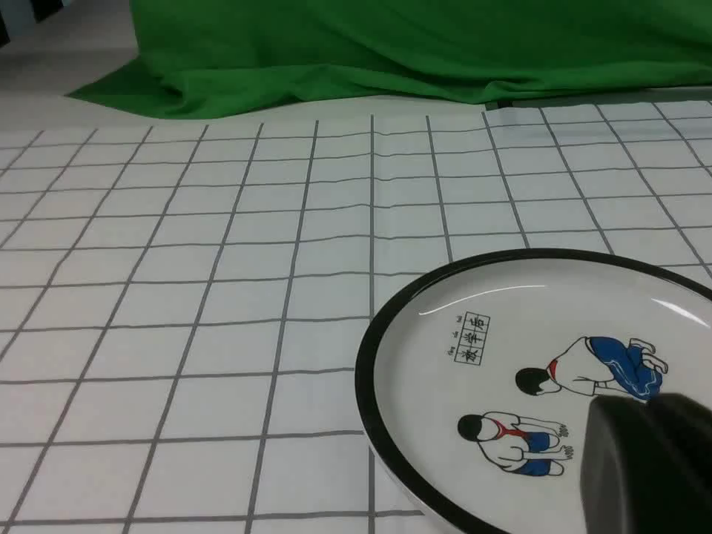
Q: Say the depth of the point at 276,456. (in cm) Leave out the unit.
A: 28.3
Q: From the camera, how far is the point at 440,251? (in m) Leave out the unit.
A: 0.401
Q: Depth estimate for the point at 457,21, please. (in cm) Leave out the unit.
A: 58.7
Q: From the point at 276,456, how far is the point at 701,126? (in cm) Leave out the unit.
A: 43.7
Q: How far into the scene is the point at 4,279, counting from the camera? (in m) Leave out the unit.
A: 0.402
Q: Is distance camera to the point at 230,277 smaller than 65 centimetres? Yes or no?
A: Yes
